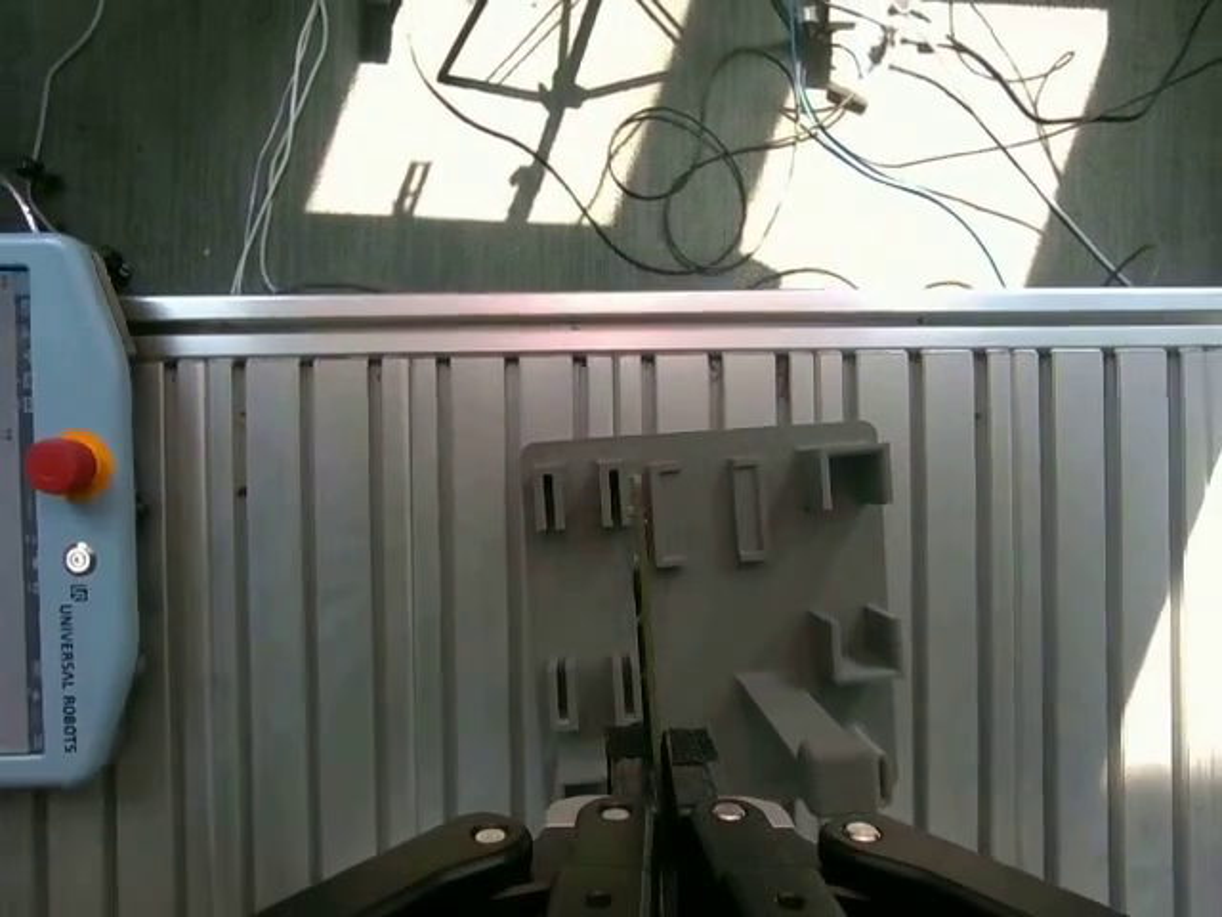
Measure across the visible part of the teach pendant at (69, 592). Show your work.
True span: about 29.2 cm
Opposite edges: (69, 237), (69, 786)
Span in pixels = 786 - 237 = 549 px
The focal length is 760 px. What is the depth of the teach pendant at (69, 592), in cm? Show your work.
Depth = focal length * true span / span in pixels = 760 * 29.2 / 549 = 40.4 cm
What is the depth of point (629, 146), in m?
1.277
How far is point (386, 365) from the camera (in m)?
0.439
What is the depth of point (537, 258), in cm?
127.7
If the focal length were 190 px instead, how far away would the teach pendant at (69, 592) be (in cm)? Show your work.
Depth = focal length * true span / span in pixels = 190 * 29.2 / 549 = 10.1 cm
